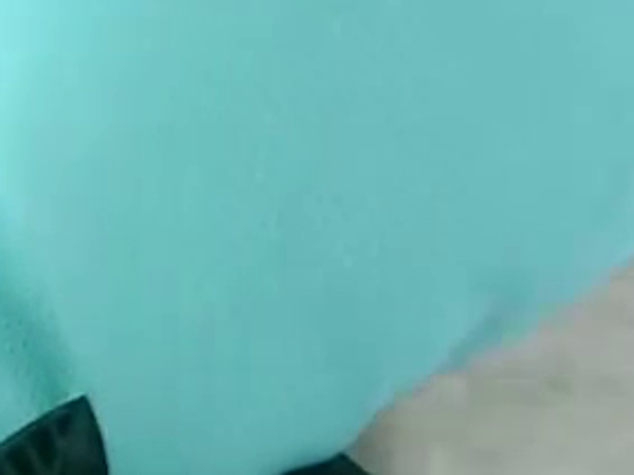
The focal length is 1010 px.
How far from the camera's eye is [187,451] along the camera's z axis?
0.424 ft

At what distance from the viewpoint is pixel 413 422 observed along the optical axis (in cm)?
20.2

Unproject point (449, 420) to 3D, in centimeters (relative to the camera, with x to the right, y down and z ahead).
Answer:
(2.6, 3.7, 20.3)

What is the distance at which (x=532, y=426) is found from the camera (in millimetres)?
208

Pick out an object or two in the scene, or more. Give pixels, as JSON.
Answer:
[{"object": "bunched teal shirt", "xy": [173, 133]}]

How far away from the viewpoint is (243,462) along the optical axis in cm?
12.9

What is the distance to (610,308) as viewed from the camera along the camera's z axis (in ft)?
0.683

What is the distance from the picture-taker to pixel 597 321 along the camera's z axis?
20.8 centimetres

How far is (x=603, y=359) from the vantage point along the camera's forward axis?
21.0 centimetres

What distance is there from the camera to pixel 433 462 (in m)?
0.204

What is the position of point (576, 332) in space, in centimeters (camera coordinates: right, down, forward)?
(5.2, 1.9, 20.7)
